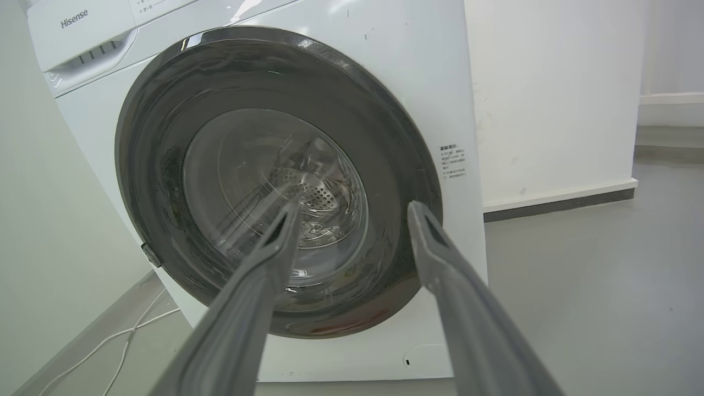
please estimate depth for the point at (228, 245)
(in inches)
19.5
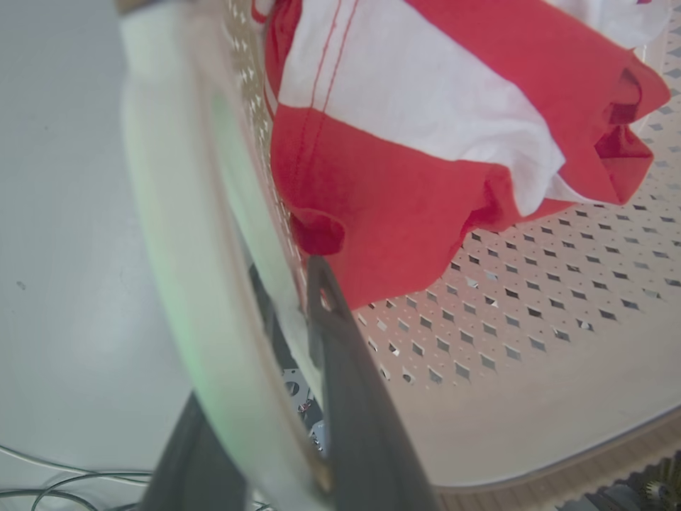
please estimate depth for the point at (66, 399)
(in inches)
16.1
